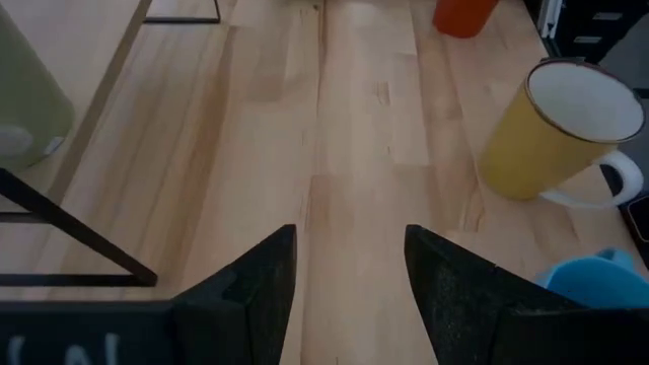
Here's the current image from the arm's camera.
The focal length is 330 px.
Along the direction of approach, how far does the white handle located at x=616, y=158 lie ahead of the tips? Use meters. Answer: Approximately 0.155 meters
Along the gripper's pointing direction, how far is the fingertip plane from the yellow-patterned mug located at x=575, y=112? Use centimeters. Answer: Approximately 17.5 centimeters
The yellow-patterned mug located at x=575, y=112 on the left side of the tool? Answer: No
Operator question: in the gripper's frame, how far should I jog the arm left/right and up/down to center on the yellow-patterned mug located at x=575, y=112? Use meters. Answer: 0.193 meters to the right, then 0.021 meters up
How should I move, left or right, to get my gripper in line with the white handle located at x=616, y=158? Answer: Right
